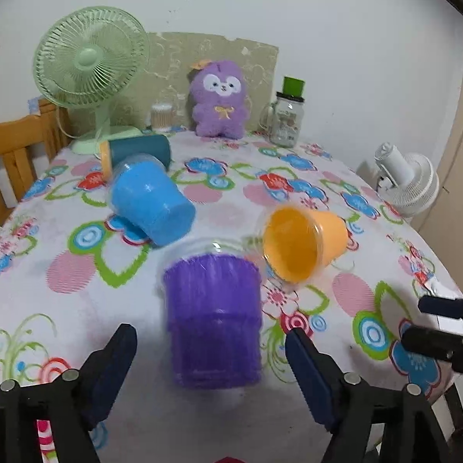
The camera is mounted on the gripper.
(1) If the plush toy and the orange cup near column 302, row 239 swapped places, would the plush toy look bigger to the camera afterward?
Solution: yes
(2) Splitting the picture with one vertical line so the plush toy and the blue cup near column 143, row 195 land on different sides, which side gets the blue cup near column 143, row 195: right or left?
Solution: left
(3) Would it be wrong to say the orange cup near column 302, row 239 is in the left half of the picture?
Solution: yes
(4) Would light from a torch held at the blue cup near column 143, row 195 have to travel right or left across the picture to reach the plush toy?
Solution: right
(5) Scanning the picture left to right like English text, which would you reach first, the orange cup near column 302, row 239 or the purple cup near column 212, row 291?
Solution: the purple cup
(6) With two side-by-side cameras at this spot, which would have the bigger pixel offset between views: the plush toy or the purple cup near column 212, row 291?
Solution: the purple cup
